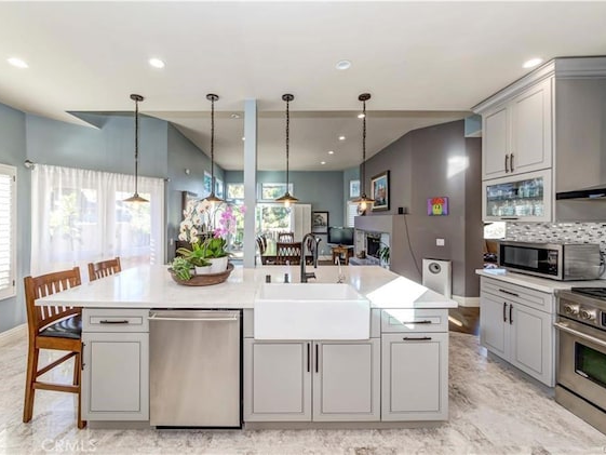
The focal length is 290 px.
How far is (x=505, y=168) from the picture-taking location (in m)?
2.90

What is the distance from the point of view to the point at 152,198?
415cm

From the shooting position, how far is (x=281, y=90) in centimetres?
278

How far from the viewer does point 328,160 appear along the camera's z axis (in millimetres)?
7431

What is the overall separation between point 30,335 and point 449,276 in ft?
16.5

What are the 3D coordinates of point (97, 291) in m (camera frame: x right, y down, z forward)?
(-1.45, 0.45, 1.94)

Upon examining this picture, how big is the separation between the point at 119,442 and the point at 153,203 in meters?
3.17

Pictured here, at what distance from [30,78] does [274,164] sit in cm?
570

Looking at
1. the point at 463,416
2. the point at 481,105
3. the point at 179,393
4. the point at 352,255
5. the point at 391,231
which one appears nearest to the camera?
the point at 179,393

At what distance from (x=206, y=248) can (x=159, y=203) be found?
2.40 meters

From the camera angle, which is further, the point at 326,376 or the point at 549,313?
the point at 549,313

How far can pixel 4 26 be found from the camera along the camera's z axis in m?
1.80

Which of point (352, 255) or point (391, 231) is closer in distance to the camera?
point (391, 231)

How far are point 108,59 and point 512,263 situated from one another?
13.1ft

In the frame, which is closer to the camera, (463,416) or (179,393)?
(179,393)

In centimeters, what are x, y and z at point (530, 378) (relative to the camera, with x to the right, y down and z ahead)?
(192, 128, 254)

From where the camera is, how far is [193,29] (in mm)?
1898

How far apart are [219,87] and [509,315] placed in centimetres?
339

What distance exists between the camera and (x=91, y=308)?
1743mm

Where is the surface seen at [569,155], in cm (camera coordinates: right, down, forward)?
(216, -59, 246)

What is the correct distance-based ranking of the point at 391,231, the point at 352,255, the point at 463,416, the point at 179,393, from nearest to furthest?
the point at 179,393
the point at 463,416
the point at 391,231
the point at 352,255

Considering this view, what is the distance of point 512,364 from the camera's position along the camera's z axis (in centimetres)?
267

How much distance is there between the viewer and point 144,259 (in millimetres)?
4145
